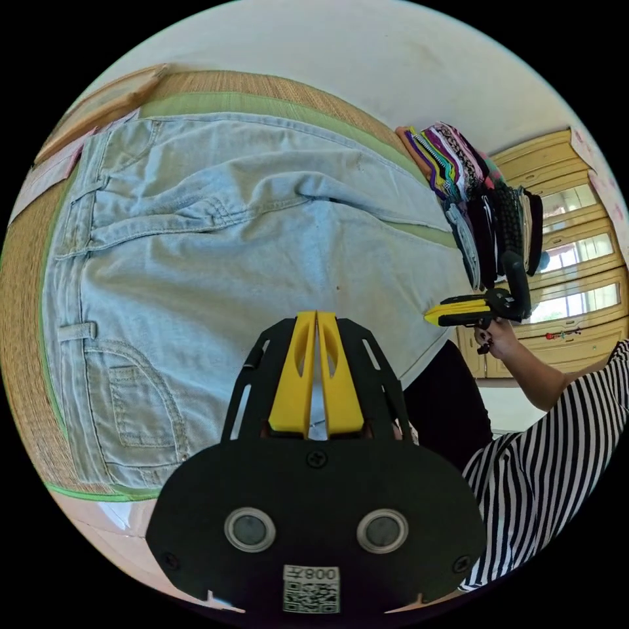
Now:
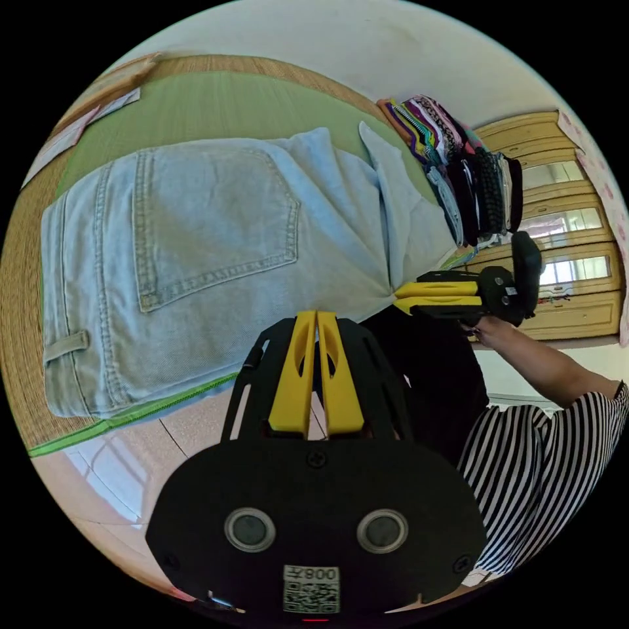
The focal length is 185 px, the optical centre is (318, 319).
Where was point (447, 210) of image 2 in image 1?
[465, 252]
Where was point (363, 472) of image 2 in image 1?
on the gripper
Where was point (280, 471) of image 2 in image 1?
on the gripper
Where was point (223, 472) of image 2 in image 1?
on the gripper
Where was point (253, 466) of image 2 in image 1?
on the gripper
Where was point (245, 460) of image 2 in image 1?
on the gripper
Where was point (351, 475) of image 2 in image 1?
on the gripper
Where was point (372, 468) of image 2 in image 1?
on the gripper
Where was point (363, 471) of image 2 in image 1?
on the gripper
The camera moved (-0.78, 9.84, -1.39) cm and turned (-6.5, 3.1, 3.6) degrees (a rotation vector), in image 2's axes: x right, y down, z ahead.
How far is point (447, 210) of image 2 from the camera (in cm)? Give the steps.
Match in image 1: (465, 252)
Lens distortion: too large to triangulate
Depth by eye: about 64.5 cm
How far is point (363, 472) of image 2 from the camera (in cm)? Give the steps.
Match in image 1: it moves with the camera, so can't triangulate
Depth by eye: about 4.3 cm
